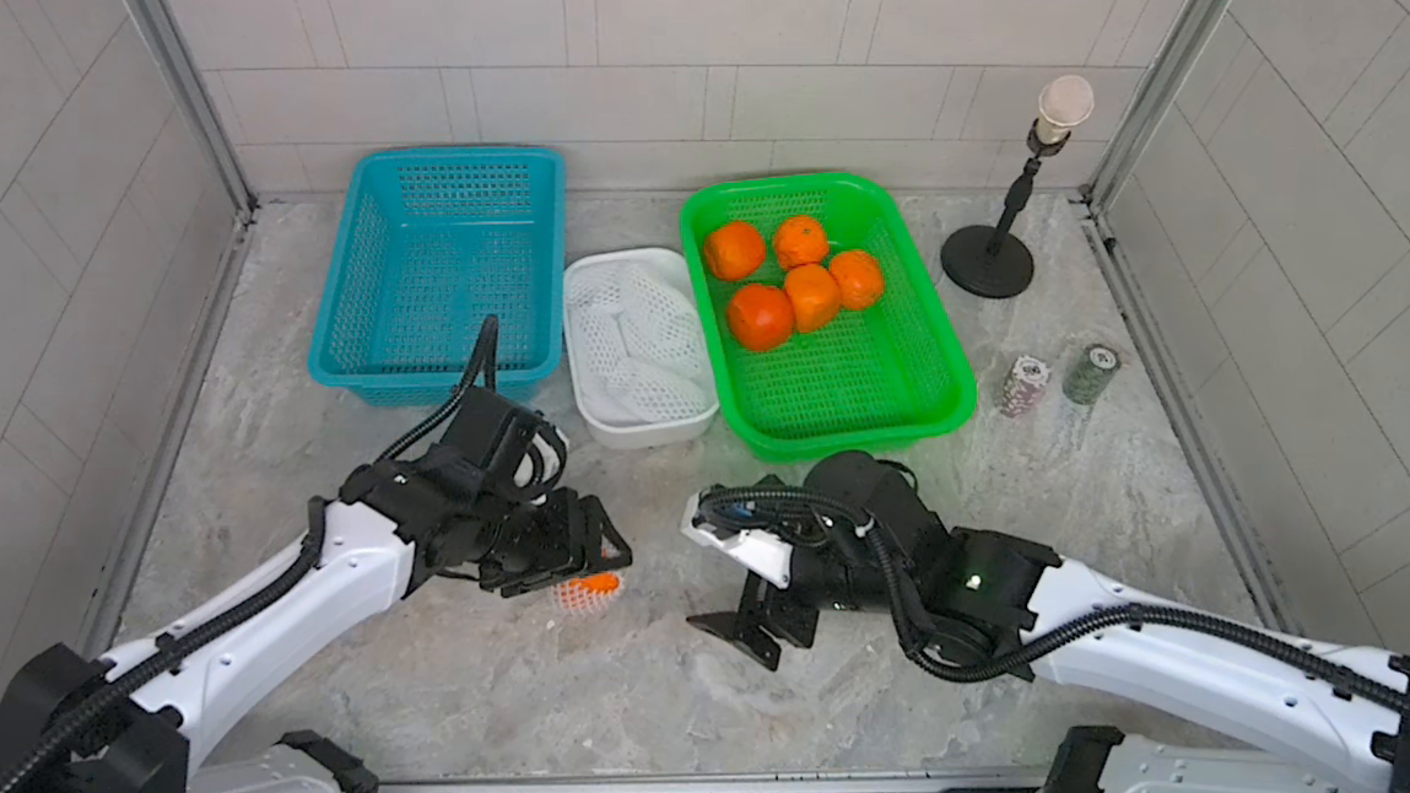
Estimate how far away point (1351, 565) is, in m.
0.847
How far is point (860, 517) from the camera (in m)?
0.584
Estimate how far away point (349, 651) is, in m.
0.841
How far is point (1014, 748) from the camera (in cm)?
79.3
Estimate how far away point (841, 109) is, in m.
1.155
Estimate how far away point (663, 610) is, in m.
0.870
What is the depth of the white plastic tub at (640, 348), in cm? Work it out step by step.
Edge pixels: (630, 249), (651, 448)
True size ≈ 22.3 cm
Size in the image = sqrt((651 - 630)^2 + (448 - 249)^2) = 200 px
Focal length ≈ 900 px
Depth = focal length * true size / size in the image = 900 * 22.3 / 200 = 100.3 cm
